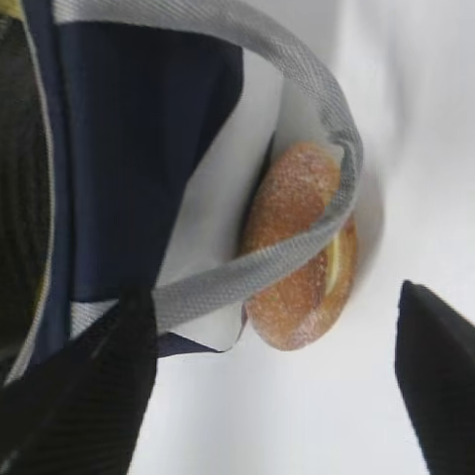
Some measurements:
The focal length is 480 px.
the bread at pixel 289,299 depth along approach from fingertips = 10.5 centimeters
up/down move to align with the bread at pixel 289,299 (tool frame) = 6.4 centimeters down
